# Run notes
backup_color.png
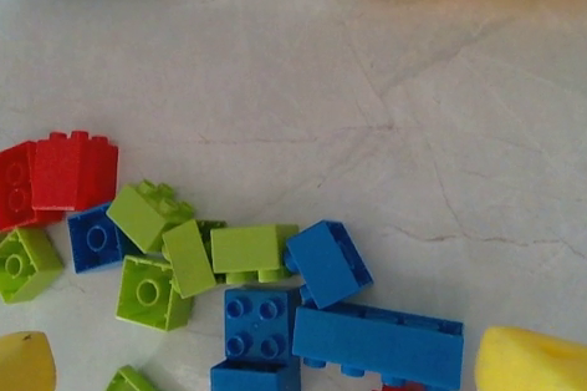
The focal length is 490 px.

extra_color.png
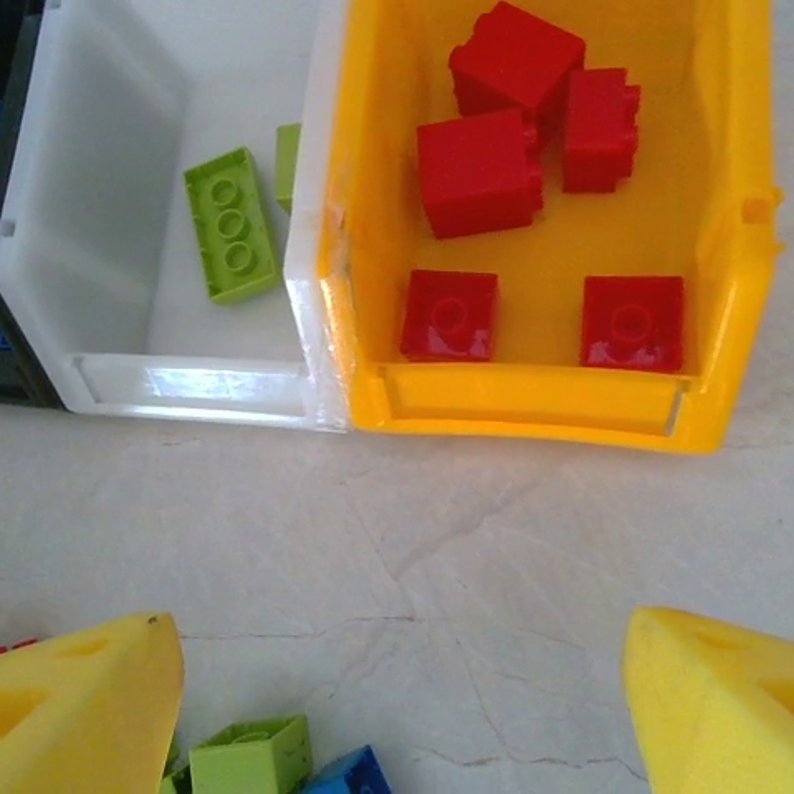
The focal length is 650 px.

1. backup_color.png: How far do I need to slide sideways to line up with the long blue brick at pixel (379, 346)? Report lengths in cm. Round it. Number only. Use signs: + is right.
5
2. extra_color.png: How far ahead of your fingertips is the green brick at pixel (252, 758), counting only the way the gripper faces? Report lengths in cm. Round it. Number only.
7
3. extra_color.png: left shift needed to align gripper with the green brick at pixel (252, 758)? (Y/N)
Y
